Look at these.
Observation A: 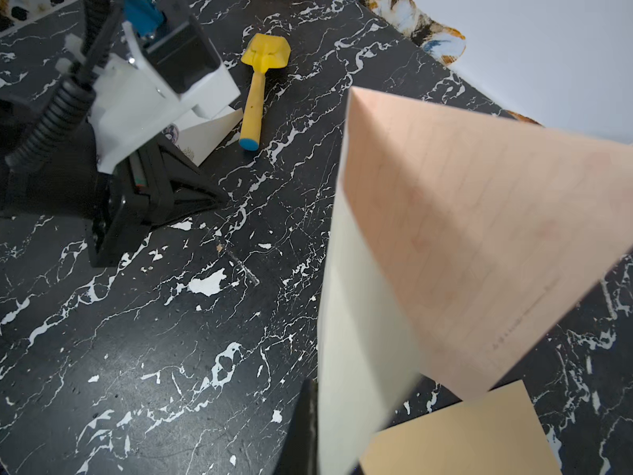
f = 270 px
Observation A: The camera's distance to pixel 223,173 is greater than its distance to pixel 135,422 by 9.4 cm.
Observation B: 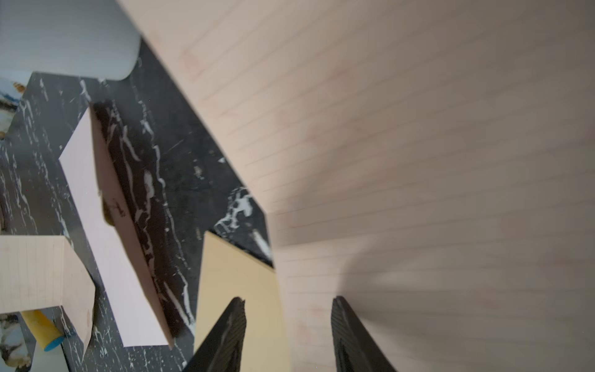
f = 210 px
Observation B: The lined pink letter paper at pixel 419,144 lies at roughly 7.7 cm from the camera.
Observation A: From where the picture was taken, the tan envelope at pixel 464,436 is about 26.9 cm away.
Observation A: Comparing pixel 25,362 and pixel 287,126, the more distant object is pixel 287,126.
